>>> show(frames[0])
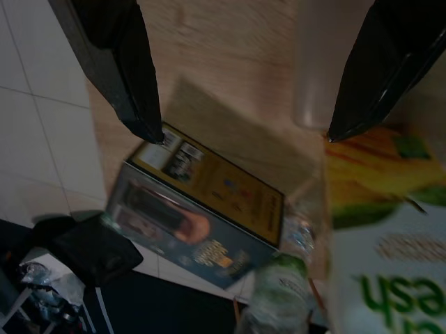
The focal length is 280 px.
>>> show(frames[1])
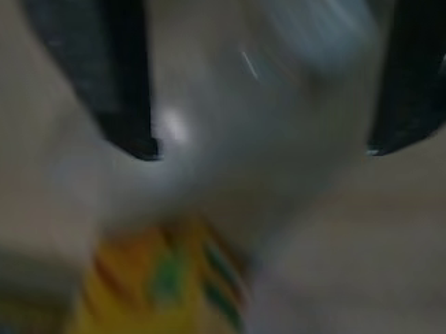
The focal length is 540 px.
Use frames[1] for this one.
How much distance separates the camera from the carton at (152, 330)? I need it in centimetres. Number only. 24.9
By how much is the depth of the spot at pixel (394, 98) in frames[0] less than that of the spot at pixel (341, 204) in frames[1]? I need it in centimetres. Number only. 19.0
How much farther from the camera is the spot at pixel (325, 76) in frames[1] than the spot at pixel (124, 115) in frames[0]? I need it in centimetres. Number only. 13.2
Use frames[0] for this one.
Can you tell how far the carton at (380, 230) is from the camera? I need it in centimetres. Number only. 14.0
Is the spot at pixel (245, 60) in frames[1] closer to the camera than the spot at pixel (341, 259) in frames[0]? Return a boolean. false
